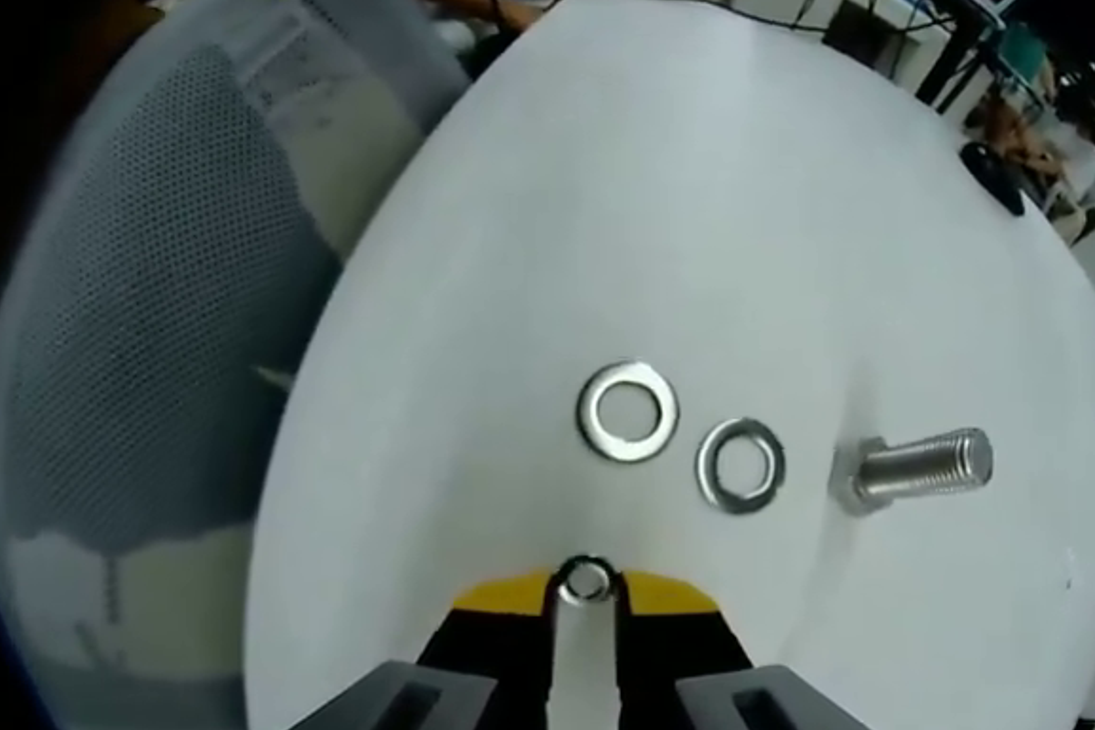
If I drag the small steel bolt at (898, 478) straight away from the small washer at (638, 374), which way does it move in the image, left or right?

right

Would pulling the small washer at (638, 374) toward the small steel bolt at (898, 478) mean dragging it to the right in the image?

yes

